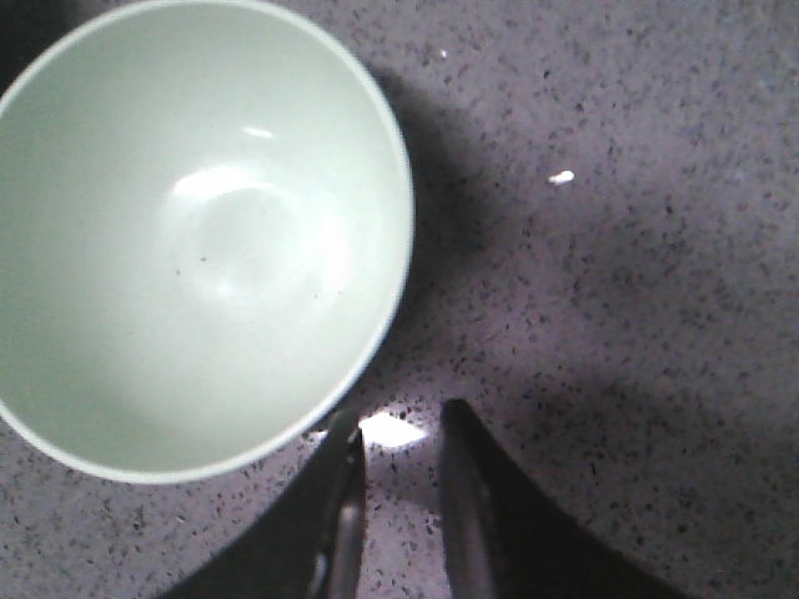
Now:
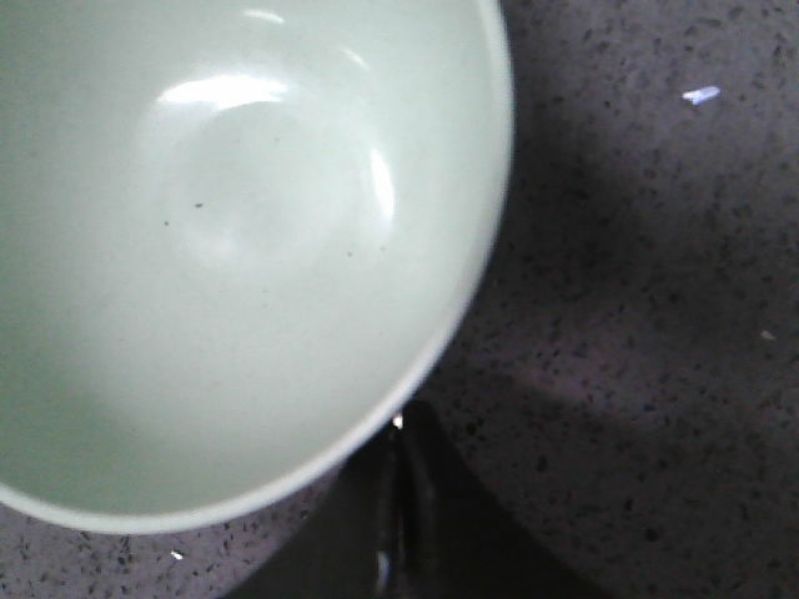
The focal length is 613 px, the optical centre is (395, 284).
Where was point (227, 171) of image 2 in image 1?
[225, 229]
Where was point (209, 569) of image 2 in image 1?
[205, 529]
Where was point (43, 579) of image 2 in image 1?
[72, 544]
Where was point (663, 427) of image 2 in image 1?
[535, 411]
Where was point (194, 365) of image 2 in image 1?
[199, 369]
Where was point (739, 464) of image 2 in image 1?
[587, 437]
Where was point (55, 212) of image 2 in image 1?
[98, 259]
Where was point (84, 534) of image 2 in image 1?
[106, 506]
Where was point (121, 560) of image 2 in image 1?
[136, 526]
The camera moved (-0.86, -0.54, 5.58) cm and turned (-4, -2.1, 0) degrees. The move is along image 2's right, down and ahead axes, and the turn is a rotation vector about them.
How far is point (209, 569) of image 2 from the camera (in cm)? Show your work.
Match in image 1: (205, 529)
Lens distortion: small
With the camera's turn undone = (205, 529) rotated by (4, 2.1, 0) degrees = (234, 478)
Disparity in y = 478 - 569 = -91 px
Pixels from centre = 478 - 284 = 194 px
Depth = (focal length · move down - pixels from centre · move ahead) / disparity = (613 · (-0.54) - 194 · 5.58) / (-91) = (-331.02 - 1082.52) / (-91) = -1413.54 / (-91) = 15.5 cm
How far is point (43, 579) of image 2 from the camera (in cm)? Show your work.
Match in image 1: (72, 544)
Lens distortion: small
With the camera's turn undone = (72, 544) rotated by (4, 2.1, 0) degrees = (108, 491)
Disparity in y = 491 - 579 = -88 px
Pixels from centre = 491 - 284 = 207 px
Depth = (focal length · move down - pixels from centre · move ahead) / disparity = (613 · (-0.54) - 207 · 5.58) / (-88) = (-331.02 - 1155.06) / (-88) = -1486.08 / (-88) = 16.9 cm
